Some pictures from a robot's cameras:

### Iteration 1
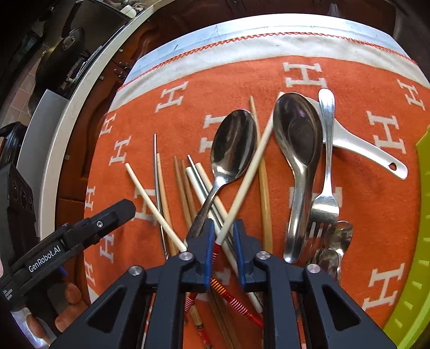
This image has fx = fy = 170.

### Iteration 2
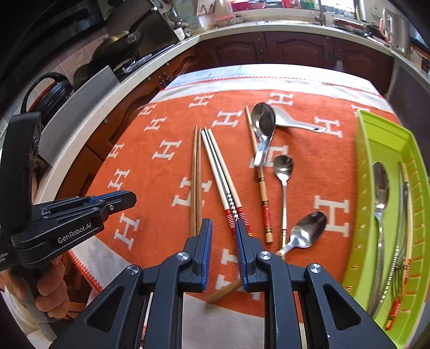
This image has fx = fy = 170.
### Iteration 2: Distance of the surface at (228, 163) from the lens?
22.6 cm, roughly.

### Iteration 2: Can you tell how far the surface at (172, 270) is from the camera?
The surface at (172, 270) sits about 6.7 cm away.


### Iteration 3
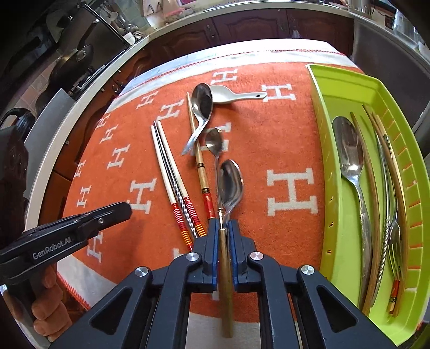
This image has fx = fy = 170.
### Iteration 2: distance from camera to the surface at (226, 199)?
Roughly 19.3 cm.

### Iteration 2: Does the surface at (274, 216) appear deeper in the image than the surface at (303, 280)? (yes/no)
Yes.


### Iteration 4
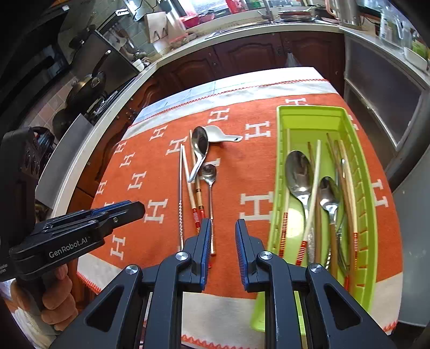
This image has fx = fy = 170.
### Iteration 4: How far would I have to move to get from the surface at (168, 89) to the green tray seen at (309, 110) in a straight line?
That's roughly 95.8 cm.


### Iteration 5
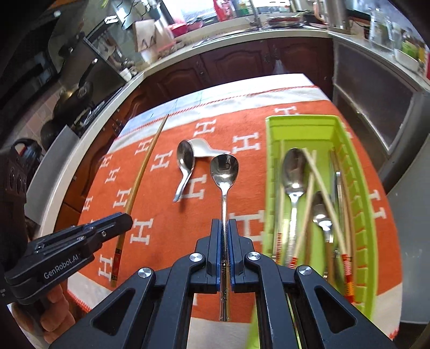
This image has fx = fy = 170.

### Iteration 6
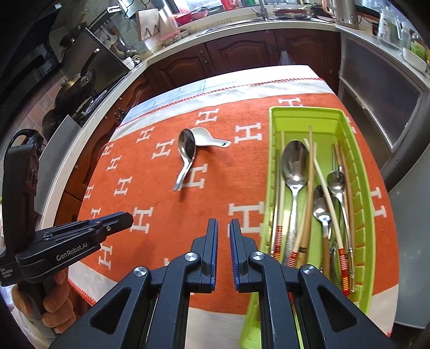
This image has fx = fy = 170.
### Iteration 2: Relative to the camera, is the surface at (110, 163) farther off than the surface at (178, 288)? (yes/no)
Yes.

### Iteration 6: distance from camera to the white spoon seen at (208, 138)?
Around 28.0 cm.

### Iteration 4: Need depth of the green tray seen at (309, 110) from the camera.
Maybe 22.2 cm.

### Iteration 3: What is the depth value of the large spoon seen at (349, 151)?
The depth is 11.7 cm.

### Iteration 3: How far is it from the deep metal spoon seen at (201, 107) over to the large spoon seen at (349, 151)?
About 18.8 cm, straight-line.

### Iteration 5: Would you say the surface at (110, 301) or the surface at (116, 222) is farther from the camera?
the surface at (116, 222)

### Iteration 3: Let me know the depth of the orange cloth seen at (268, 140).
Around 17.0 cm.

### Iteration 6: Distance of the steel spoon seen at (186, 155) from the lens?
About 28.0 cm.

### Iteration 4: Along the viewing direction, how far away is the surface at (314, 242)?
Maybe 16.3 cm.

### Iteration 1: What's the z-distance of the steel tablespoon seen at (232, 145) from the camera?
Somewhere near 12.5 cm.

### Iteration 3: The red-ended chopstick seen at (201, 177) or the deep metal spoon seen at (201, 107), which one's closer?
The red-ended chopstick is in front.

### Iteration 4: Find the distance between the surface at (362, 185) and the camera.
It's roughly 14.6 cm from the lens.

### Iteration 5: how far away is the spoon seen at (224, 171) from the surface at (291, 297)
About 11.2 cm, straight-line.

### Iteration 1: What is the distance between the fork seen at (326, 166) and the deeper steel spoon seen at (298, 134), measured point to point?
Approximately 3.0 cm.

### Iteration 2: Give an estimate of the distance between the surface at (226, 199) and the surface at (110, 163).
Estimated: 30.1 cm.

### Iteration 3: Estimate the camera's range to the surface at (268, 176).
It's roughly 15.4 cm from the lens.

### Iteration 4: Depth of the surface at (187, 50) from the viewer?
Approximately 68.3 cm.

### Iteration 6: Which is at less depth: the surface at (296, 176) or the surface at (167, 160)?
It's the surface at (296, 176).

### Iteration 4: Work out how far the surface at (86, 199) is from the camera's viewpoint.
Its depth is about 41.9 cm.

